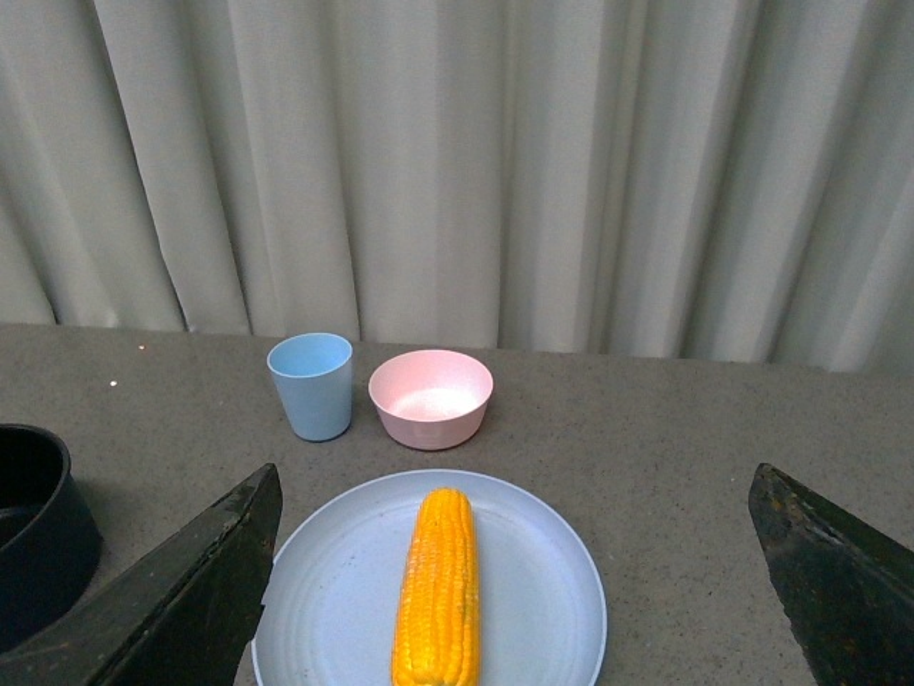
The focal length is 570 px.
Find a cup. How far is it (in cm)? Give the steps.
Pixel: (312, 408)
Opposite edges: (309, 333), (309, 440)
Apparent span = 440 - 333 = 107 px
Actual span ≈ 10.6 cm
Depth = focal length * actual span / apparent span = 570 * 10.6 / 107 = 56.5 cm
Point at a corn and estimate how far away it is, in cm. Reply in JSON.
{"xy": [436, 642], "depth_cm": 31.7}
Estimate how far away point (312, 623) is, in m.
0.373
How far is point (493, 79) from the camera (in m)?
0.551
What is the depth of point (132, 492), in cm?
49.3
